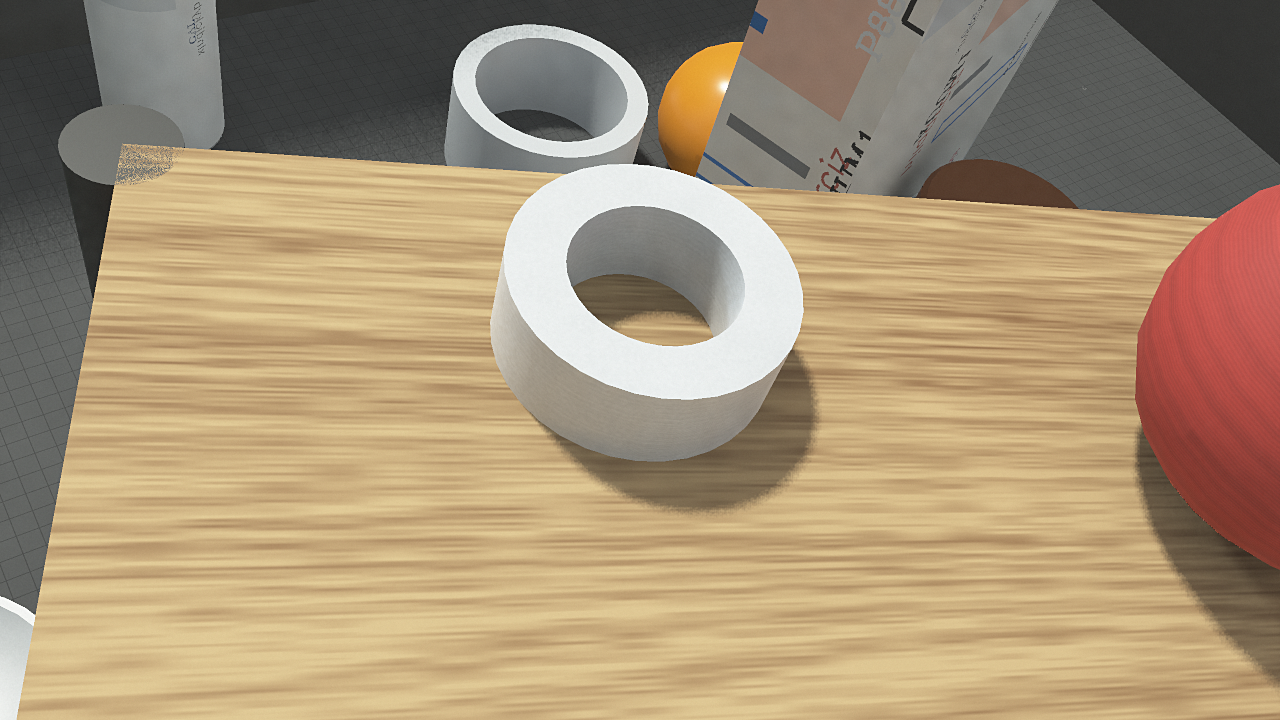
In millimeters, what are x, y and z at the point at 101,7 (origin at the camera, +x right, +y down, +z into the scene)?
(-223, -146, 481)

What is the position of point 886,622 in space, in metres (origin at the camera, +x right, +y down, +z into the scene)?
(0.041, 0.043, 0.192)

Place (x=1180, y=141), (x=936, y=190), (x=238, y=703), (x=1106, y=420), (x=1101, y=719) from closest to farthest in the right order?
(x=238, y=703) < (x=1101, y=719) < (x=1106, y=420) < (x=936, y=190) < (x=1180, y=141)

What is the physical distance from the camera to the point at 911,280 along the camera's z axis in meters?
0.243

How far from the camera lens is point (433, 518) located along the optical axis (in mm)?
185

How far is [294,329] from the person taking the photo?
20.1cm

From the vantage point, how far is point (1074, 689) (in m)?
0.193

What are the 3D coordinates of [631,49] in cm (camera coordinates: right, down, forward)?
(-0.5, -18.2, 68.1)

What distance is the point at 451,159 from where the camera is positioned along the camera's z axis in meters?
0.582

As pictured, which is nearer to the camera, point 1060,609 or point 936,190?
point 1060,609

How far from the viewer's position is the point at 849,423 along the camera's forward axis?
21.6cm

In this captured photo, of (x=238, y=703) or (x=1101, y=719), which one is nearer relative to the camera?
(x=238, y=703)

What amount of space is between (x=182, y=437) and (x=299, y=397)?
19 millimetres

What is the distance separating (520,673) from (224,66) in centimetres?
50.8

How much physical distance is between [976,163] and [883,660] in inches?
12.39

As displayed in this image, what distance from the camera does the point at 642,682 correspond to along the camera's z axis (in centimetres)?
17.7

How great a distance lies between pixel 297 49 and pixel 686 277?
46.4 centimetres

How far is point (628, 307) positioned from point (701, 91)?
0.369 m

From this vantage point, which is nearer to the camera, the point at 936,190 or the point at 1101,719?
the point at 1101,719

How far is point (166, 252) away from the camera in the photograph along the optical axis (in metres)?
0.205

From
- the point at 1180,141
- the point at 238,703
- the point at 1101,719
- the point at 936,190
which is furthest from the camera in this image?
the point at 1180,141

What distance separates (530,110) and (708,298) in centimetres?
43.4

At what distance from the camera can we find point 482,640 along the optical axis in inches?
6.89
